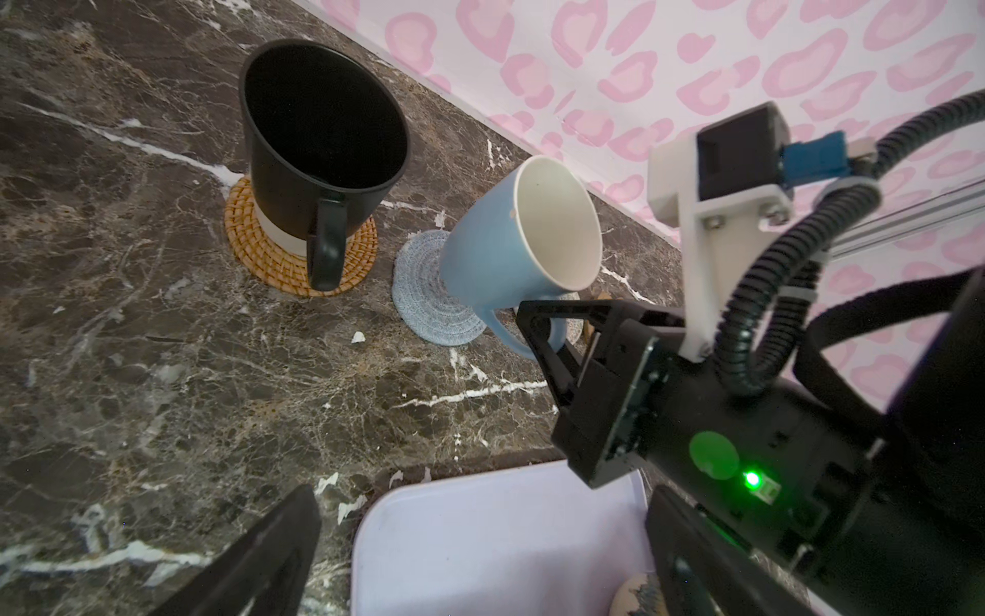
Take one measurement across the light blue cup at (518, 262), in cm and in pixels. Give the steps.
True size ≈ 11.3 cm
Edge pixels: (476, 315), (582, 185)
Apparent size = √((582 − 476)² + (315 − 185)²) = 168 px
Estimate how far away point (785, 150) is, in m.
0.128
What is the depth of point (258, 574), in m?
0.069
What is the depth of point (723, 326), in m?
0.108
